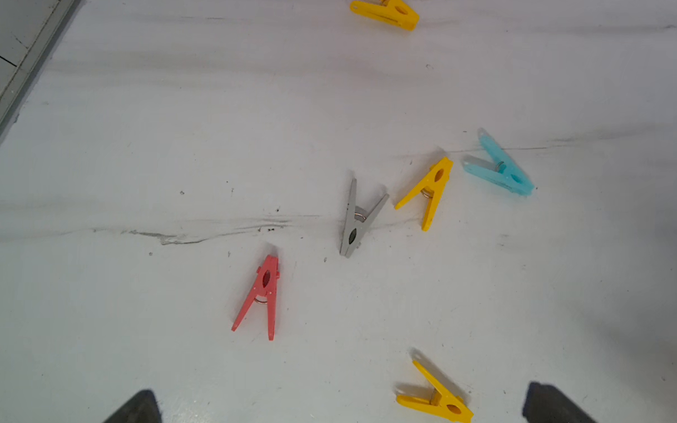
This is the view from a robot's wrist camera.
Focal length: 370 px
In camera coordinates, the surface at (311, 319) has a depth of 28.4 cm.
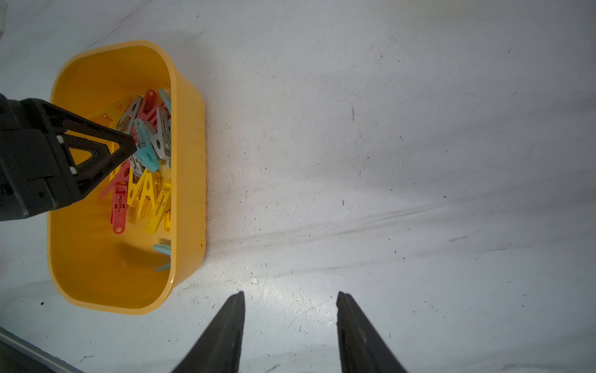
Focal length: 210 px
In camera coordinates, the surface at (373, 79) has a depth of 21.3 cm.
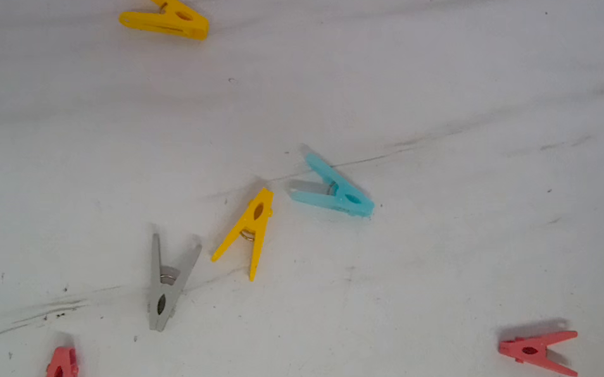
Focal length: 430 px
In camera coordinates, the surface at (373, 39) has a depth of 33.2 cm.
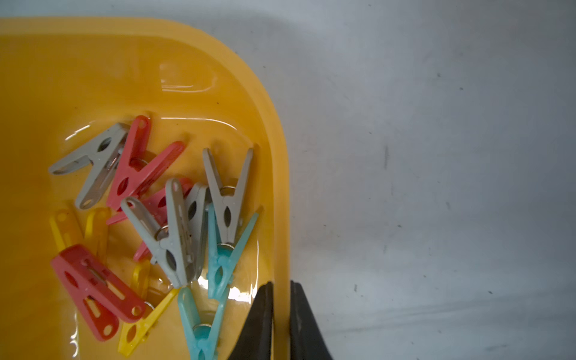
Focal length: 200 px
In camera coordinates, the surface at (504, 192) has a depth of 13.4 cm.
